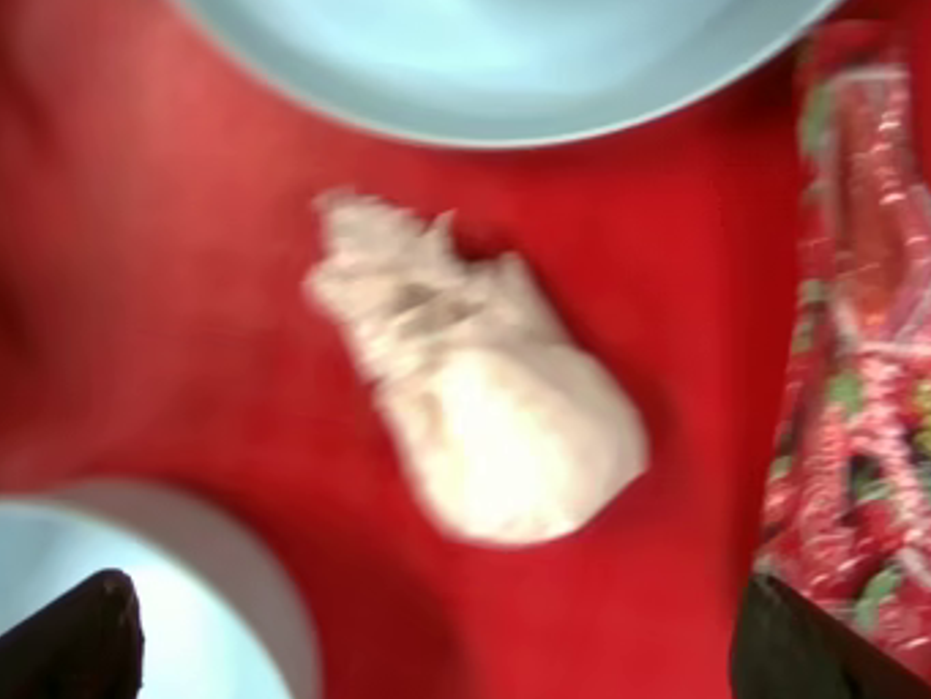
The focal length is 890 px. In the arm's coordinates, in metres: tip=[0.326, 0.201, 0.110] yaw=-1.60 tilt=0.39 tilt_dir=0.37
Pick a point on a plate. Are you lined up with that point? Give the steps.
Plate: pixel (531, 31)
Going straight down, the gripper lands at: (502, 433)
Error right in the image ~ 0.004 m
Error up in the image ~ 0.085 m
Image right, in the arm's axes = (cos(yaw), sin(yaw)) = (cos(-1.60), sin(-1.60)) = (-0.029, -1.000)
Image up, in the arm's axes = (-sin(yaw), cos(yaw)) = (1.000, -0.029)
Move = error right * image right + error up * image up = 0.004 * (-0.029, -1.000) + 0.085 * (1.000, -0.029) = (0.085, -0.006) m
New position = tip + move = (0.326, 0.201) + (0.085, -0.006) = (0.411, 0.195) m
Distance to move = sqrt(0.085**2 + (-0.006)**2) = 0.085 m
Lined up (within 0.02 m)? 0.085 >= 0.02, so no
